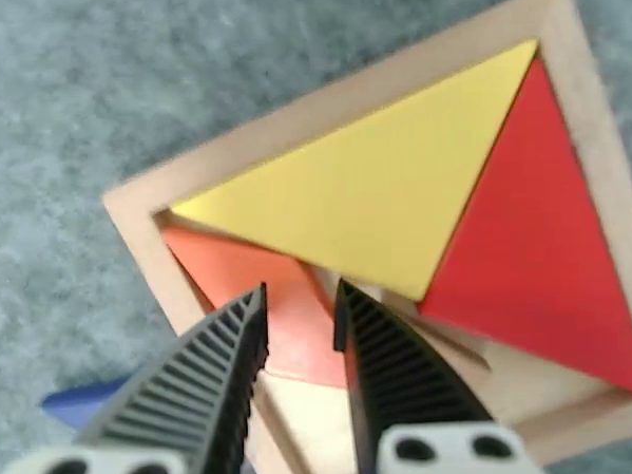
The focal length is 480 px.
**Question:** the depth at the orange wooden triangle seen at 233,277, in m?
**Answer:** About 0.13 meters

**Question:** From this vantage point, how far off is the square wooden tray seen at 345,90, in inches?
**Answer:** About 4 inches

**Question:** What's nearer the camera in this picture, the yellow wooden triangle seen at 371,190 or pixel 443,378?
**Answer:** Pixel 443,378

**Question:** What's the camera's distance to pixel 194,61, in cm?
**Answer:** About 12 centimeters

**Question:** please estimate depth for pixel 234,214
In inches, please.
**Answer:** About 5 inches

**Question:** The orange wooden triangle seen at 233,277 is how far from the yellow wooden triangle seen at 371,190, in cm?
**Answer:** About 4 centimeters

